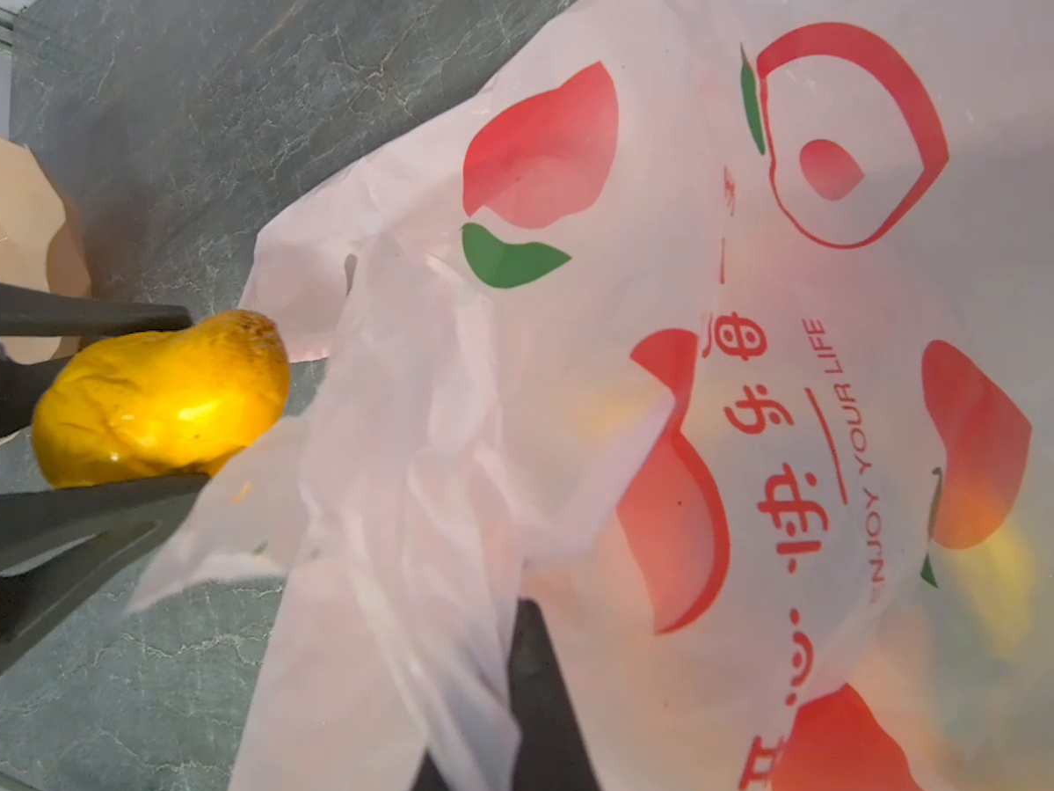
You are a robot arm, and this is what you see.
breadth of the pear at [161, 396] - 1.5 inches
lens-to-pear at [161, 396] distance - 6.4 inches
